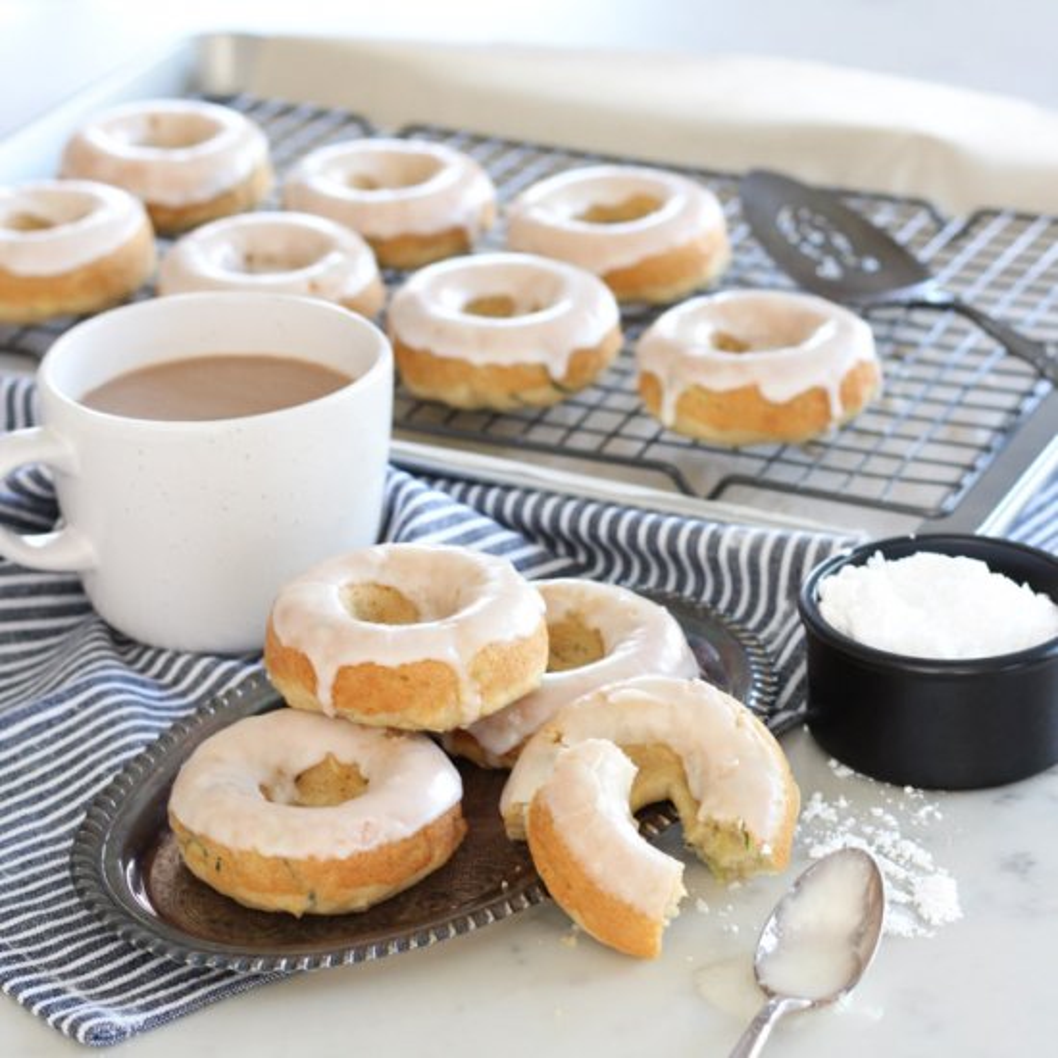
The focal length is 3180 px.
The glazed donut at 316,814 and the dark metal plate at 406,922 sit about 38 millimetres from each other.
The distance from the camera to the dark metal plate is 863 millimetres.
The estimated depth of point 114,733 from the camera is 976 millimetres.
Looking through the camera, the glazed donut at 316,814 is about 867 millimetres away.
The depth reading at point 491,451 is 1158 millimetres.
